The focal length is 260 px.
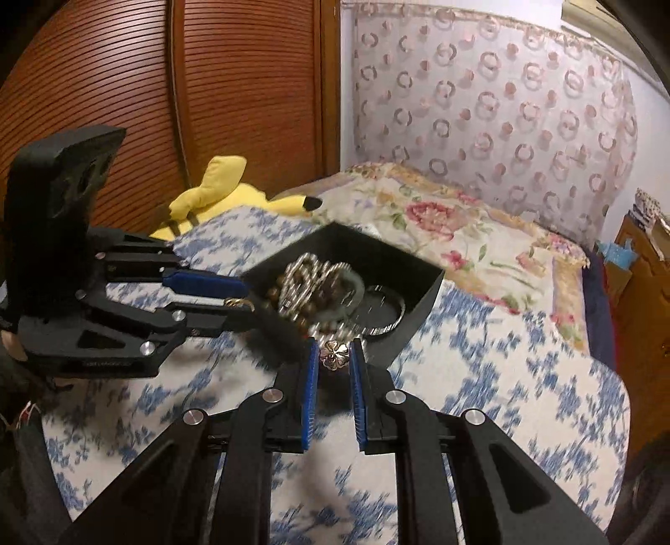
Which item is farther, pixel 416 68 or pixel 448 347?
pixel 416 68

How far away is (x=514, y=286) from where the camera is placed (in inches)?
26.50

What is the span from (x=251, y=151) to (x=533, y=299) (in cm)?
115.8

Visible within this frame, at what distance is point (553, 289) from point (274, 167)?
1231 millimetres

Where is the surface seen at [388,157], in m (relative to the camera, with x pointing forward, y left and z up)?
(1.968, -0.463, 1.057)

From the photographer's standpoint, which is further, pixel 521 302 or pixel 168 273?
pixel 521 302

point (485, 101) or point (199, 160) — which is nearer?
point (199, 160)

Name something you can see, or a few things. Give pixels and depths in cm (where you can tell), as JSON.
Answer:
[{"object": "bangle", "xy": [383, 310]}, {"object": "box", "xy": [423, 305], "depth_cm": 19.1}]

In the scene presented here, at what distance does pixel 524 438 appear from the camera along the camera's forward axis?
0.138m

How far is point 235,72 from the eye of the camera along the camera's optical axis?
661 millimetres

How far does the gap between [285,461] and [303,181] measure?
128.3cm

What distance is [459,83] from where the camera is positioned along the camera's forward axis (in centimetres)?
125.6

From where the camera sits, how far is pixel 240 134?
83.8 centimetres

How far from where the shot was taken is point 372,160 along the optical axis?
6.824ft

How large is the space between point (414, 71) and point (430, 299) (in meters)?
2.046

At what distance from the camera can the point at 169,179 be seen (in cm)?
71.9

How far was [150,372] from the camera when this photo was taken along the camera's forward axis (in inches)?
3.62

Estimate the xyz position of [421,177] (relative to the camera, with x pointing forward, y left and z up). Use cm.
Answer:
(123.2, -46.3, 55.6)
